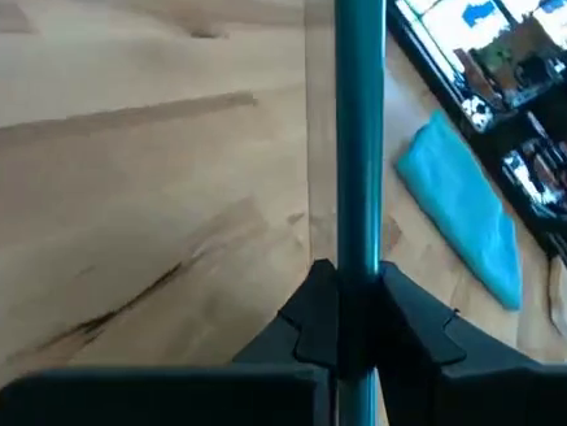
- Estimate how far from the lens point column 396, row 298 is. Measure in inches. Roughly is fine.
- 3 inches
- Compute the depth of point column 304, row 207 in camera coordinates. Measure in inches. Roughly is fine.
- 11 inches
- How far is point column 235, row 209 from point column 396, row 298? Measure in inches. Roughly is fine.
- 7 inches
